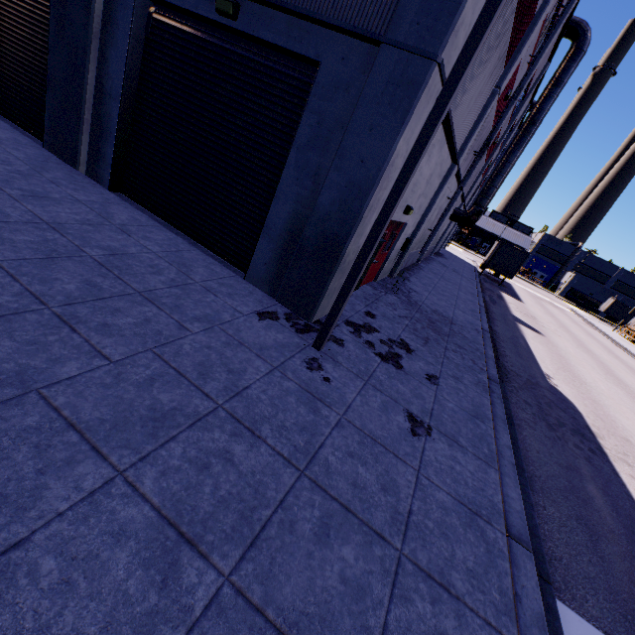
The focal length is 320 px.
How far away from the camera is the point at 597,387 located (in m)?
13.8

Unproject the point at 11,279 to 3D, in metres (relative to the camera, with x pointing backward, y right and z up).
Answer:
(-4.21, -4.06, 0.51)

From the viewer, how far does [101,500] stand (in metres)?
2.54

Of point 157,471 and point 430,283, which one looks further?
point 430,283

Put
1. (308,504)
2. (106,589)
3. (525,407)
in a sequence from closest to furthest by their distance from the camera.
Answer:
(106,589) < (308,504) < (525,407)

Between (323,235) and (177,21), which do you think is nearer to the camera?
(323,235)

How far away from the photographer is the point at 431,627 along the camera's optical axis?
275cm

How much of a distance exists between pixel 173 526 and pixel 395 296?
1014cm

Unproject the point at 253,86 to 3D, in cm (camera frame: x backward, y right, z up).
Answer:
(-668, -135, 486)

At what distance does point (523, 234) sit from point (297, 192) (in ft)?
299

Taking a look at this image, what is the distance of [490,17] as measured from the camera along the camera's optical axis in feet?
12.6

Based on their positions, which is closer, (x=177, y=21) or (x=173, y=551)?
(x=173, y=551)

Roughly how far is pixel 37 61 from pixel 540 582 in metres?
16.2

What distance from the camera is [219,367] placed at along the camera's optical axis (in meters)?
4.44

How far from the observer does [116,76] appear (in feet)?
25.4

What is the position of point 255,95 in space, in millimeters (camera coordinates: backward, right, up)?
(-6711, -1311, 4687)

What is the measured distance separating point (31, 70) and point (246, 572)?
46.5 ft

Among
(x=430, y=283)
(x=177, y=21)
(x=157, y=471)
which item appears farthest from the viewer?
(x=430, y=283)

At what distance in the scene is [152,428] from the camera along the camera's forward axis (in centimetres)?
325

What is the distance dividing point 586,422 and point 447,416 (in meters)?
6.83

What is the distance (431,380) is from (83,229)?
767 centimetres

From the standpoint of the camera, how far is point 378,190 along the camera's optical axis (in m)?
5.78

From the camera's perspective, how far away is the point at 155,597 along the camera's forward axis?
2.19 metres
